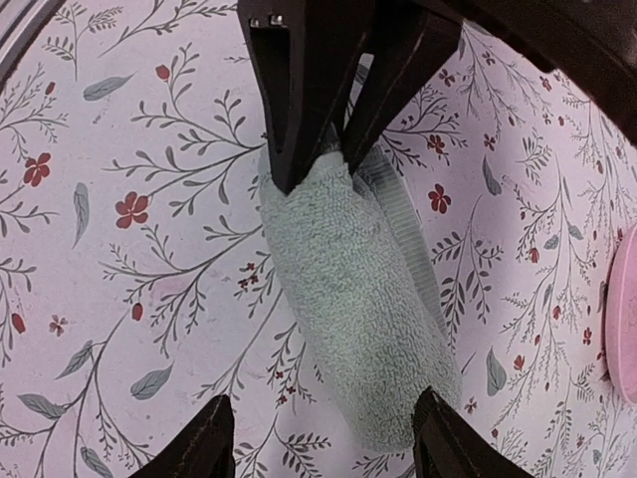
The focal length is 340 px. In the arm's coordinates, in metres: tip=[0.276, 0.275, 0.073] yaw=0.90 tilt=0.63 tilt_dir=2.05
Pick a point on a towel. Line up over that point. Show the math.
Towel: at (345, 259)
Where the gripper would land: (284, 362)
Gap right in the image ≈ 0.013 m
Gap up in the image ≈ 0.048 m
Image right, in the arm's axes = (cos(yaw), sin(yaw)) = (cos(0.90), sin(0.90)) = (0.622, 0.783)
Image up, in the arm's axes = (-sin(yaw), cos(yaw)) = (-0.783, 0.622)
Move = gap right * image right + gap up * image up = 0.013 * (0.622, 0.783) + 0.048 * (-0.783, 0.622) = (-0.029, 0.040) m
New position = tip + move = (0.276, 0.275) + (-0.029, 0.040) = (0.247, 0.315) m
Distance to move = sqrt((-0.029)^2 + 0.040^2) = 0.049 m
Already lined up (within 0.02 m)? 0.049 >= 0.02, so no
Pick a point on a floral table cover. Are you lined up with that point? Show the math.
Floral table cover: at (144, 309)
Where the gripper would land: (284, 362)
Gap right in the image ≈ -0.067 m
Gap up in the image ≈ 0.027 m
Image right, in the arm's axes = (cos(yaw), sin(yaw)) = (cos(0.90), sin(0.90)) = (0.622, 0.783)
Image up, in the arm's axes = (-sin(yaw), cos(yaw)) = (-0.783, 0.622)
Move = gap right * image right + gap up * image up = -0.067 * (0.622, 0.783) + 0.027 * (-0.783, 0.622) = (-0.063, -0.036) m
New position = tip + move = (0.276, 0.275) + (-0.063, -0.036) = (0.213, 0.239) m
Distance to move = sqrt((-0.063)^2 + (-0.036)^2) = 0.073 m
Lined up (within 0.02 m)? 0.073 >= 0.02, so no
